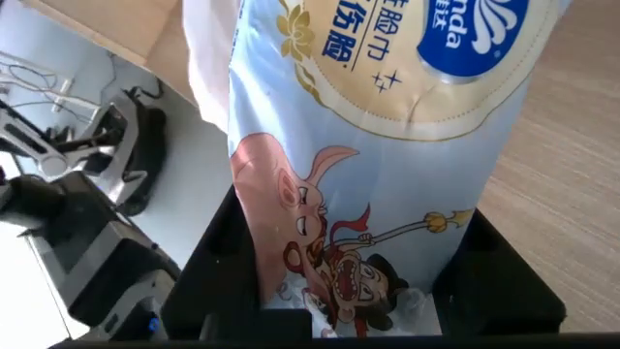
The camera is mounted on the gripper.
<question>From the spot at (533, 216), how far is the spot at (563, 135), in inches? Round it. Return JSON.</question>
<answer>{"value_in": 3}</answer>
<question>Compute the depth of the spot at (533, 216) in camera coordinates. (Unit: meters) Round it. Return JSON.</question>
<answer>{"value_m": 0.31}</answer>
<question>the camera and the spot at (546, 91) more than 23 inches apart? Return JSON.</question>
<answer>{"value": false}</answer>
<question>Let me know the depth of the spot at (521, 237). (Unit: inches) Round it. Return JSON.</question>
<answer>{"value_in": 12}</answer>
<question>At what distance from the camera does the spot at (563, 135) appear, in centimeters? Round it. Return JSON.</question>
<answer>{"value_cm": 31}</answer>
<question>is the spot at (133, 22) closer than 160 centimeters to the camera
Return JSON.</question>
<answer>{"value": true}</answer>
